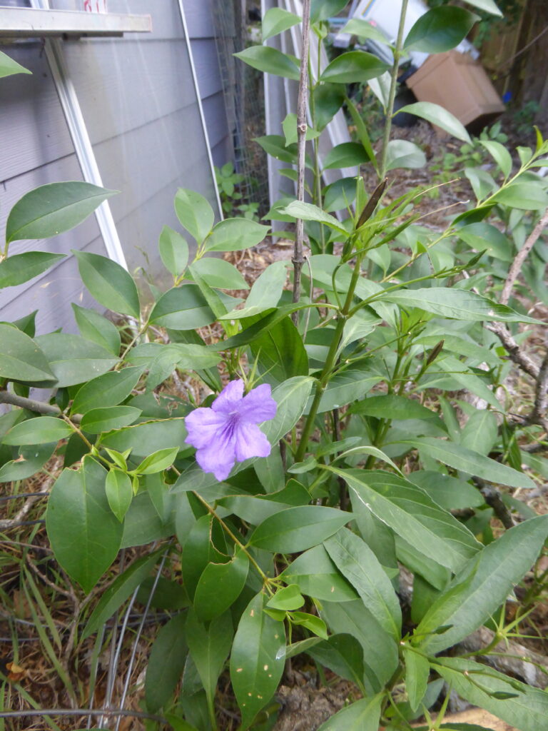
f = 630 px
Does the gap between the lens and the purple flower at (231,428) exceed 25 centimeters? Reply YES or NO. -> YES
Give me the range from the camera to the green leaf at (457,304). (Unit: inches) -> about 12.8 inches
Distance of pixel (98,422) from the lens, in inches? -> about 13.8 inches
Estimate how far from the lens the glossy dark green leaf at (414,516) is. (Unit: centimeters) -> about 38.0 centimeters
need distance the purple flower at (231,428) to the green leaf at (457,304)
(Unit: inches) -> about 5.3 inches
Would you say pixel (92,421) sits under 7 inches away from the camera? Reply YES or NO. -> NO
